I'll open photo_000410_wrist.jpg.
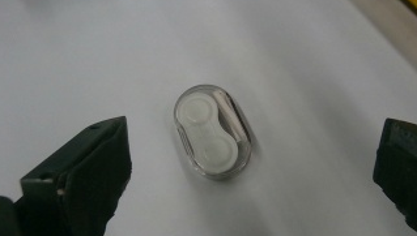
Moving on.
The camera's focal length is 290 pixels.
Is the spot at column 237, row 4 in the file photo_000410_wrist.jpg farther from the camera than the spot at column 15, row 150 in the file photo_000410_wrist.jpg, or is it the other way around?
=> the spot at column 237, row 4 in the file photo_000410_wrist.jpg
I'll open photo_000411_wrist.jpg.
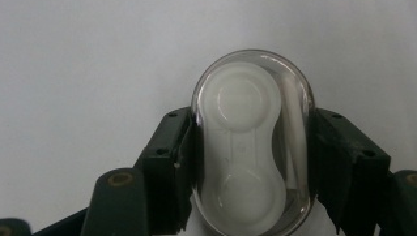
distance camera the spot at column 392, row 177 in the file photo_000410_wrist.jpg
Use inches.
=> approximately 3.1 inches
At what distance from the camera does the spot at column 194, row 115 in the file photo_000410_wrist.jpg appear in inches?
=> approximately 7.3 inches
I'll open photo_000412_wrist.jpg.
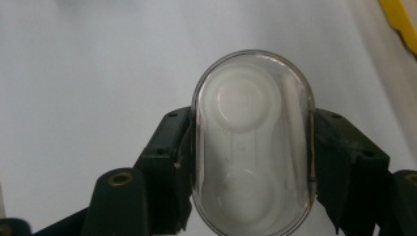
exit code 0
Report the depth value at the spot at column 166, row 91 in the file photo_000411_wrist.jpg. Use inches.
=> approximately 4.5 inches
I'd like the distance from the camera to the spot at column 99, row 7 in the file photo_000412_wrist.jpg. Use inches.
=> approximately 10.5 inches
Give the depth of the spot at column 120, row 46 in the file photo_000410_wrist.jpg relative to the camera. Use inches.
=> approximately 9.2 inches
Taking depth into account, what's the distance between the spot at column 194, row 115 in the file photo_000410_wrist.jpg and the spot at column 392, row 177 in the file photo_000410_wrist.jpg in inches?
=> approximately 4.9 inches
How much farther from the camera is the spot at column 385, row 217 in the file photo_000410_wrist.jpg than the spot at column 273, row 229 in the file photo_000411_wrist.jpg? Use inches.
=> 3.6 inches
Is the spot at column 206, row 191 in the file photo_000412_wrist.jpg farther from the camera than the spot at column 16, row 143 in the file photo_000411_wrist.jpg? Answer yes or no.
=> no
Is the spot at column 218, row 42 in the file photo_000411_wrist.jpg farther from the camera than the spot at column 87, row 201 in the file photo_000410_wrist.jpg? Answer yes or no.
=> yes
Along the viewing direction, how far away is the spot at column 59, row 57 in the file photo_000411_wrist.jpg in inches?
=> approximately 4.7 inches
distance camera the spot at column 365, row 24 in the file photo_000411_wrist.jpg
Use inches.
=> approximately 4.3 inches
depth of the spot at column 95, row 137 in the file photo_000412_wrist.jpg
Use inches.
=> approximately 9.6 inches
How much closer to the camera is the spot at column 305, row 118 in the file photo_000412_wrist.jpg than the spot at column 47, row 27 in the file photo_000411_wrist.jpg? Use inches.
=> 1.4 inches
